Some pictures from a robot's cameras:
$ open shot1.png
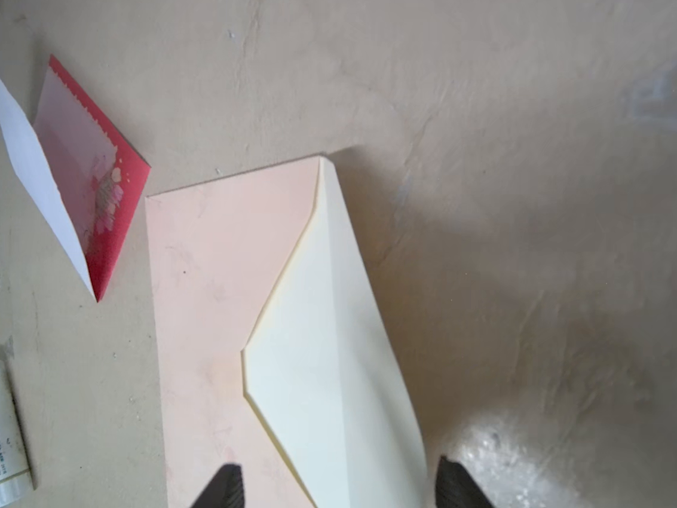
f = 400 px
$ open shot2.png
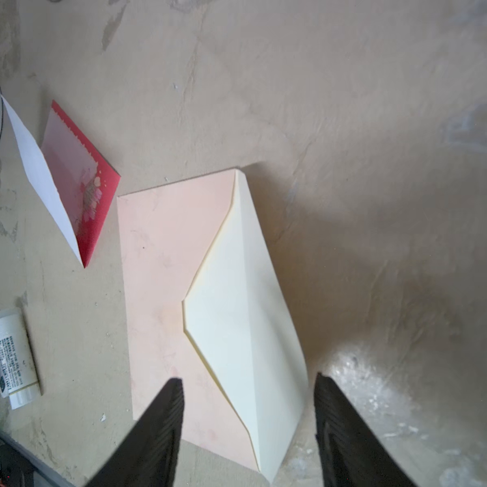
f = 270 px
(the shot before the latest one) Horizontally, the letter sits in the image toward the left.
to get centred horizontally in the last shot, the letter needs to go right.
